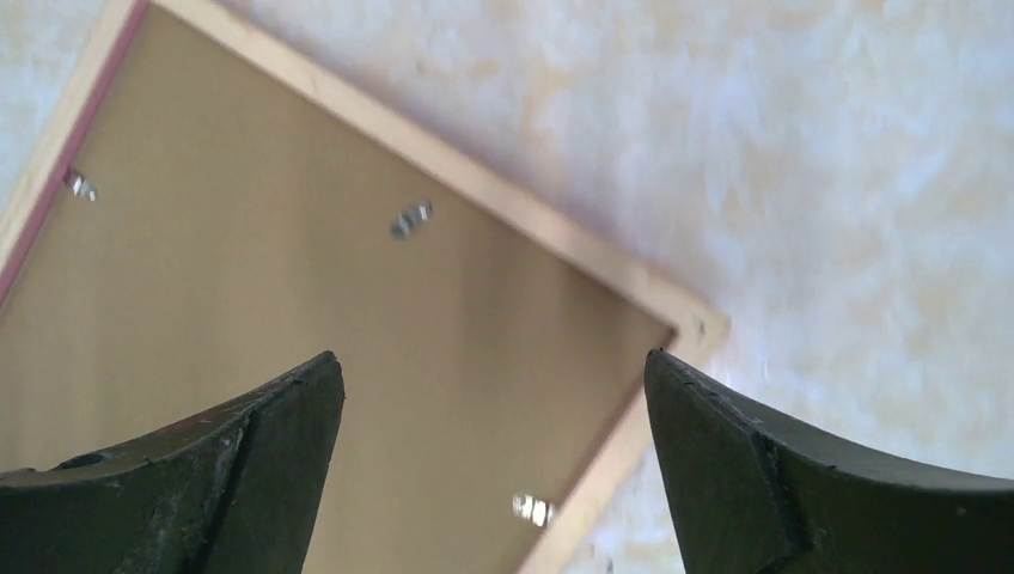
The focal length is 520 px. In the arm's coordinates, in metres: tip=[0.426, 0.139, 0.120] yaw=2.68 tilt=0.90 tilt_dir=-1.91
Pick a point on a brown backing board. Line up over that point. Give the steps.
Brown backing board: pixel (230, 268)
Spot straight below the gripper: (530, 338)
Offset right in the image ≈ -0.158 m
Offset up in the image ≈ 0.034 m
Image right, in the arm's axes = (cos(yaw), sin(yaw)) = (cos(2.68), sin(2.68)) = (-0.895, 0.445)
Image up, in the arm's axes = (-sin(yaw), cos(yaw)) = (-0.445, -0.895)
Move = offset right × image right + offset up × image up = -0.158 × (-0.895, 0.445) + 0.034 × (-0.445, -0.895) = (0.126, -0.101) m
New position = tip + move = (0.426, 0.139) + (0.126, -0.101) = (0.552, 0.038) m
Distance to move = √(0.126² + (-0.101)²) = 0.161 m
Lined up before the move (within 0.02 m)? 0.161 ≥ 0.02, so no
